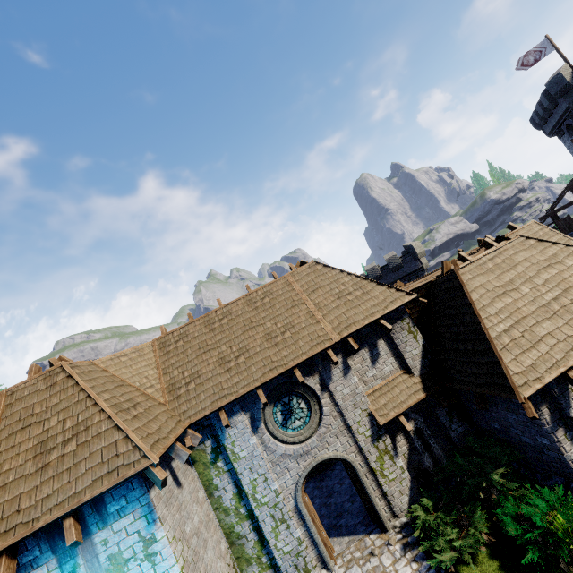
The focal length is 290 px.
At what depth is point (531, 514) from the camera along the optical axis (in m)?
6.88

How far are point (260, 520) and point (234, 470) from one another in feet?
5.23

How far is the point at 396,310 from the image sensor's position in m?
10.5

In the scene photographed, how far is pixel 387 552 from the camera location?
8.36 meters

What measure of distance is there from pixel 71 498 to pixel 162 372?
180 inches

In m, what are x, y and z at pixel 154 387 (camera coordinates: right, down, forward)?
(-4.43, 3.38, 9.60)

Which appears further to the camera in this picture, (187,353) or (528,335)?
(187,353)

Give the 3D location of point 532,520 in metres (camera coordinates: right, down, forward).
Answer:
(6.33, 6.03, 7.38)

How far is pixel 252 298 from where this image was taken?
11.6 metres

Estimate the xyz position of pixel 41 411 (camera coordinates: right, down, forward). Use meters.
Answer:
(-6.06, 3.09, 7.09)

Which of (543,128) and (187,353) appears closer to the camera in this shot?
(187,353)

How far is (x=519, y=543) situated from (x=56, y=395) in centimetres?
1175

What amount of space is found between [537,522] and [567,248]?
818 cm

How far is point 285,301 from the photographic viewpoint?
11.3 m

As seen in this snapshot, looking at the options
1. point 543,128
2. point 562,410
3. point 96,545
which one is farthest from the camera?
point 543,128

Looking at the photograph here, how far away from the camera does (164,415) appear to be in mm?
8352

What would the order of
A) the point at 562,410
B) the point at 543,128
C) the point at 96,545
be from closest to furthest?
the point at 96,545 → the point at 562,410 → the point at 543,128

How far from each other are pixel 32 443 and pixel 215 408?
4.28m

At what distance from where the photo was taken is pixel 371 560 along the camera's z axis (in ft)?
27.5

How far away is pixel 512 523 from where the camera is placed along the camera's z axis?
7.04m

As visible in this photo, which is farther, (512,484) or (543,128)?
(543,128)

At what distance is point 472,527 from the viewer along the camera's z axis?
751 cm

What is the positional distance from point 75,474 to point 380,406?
841 cm
